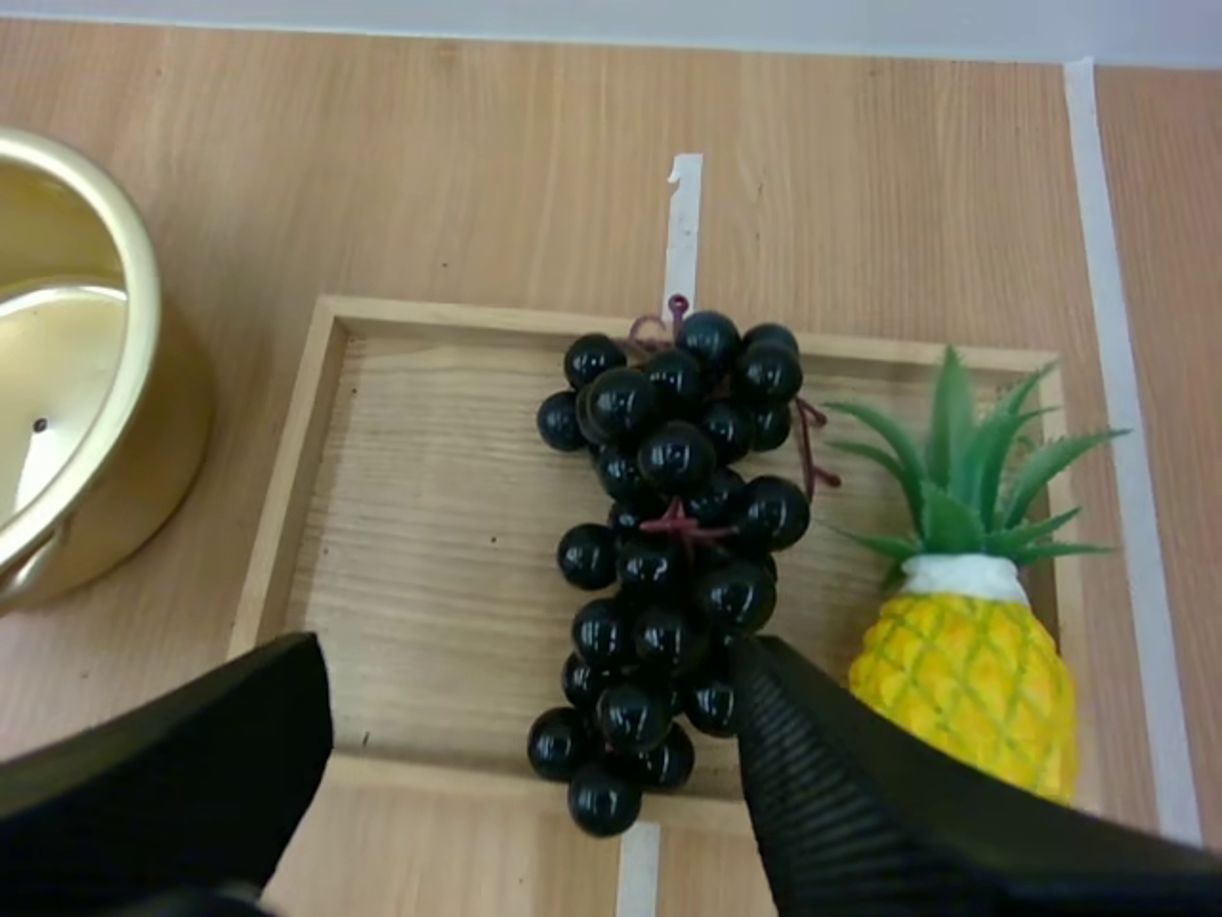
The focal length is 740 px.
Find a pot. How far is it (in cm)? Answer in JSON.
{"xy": [96, 297], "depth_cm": 29.1}
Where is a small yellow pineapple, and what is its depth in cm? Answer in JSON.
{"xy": [961, 667], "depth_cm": 18.2}
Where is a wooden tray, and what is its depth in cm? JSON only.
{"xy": [417, 514], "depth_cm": 25.7}
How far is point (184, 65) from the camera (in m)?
0.333
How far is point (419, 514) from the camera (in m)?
0.257
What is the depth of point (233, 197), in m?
0.311
